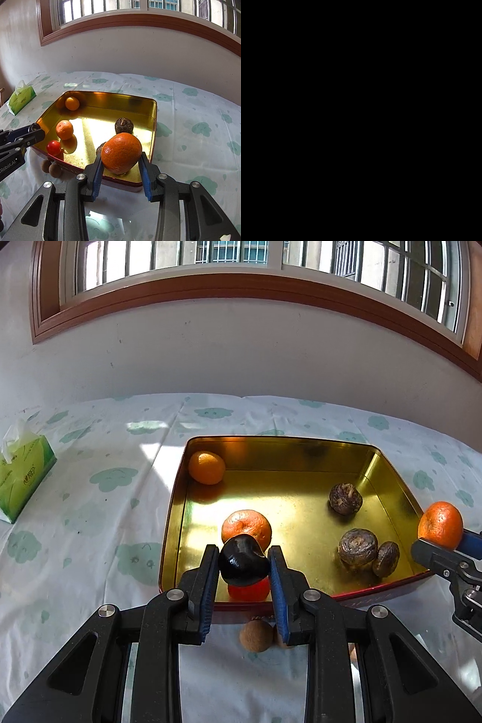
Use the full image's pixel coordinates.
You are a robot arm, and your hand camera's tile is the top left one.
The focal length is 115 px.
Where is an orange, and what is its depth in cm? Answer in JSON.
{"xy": [121, 152], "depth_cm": 9.3}
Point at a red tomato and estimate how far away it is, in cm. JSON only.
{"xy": [53, 147], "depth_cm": 18.3}
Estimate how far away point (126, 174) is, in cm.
17.4
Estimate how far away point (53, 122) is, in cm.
25.2
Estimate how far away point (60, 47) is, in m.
0.559
